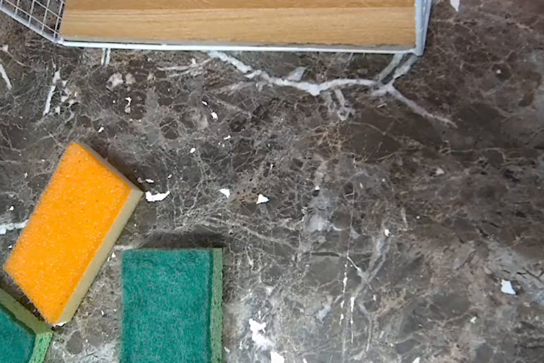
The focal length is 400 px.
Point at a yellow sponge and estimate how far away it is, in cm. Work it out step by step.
Pixel: (87, 202)
Endpoints: (31, 301), (108, 164)
Span in the image = sqrt((108 - 31)^2 + (301 - 164)^2) = 157 px
Real span: about 12.0 cm
Distance from the camera = focal length * real span / span in the image = 400 * 12.0 / 157 = 30.6 cm
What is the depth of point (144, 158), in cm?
31.6
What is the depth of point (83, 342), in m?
0.316
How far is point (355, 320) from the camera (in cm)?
24.5
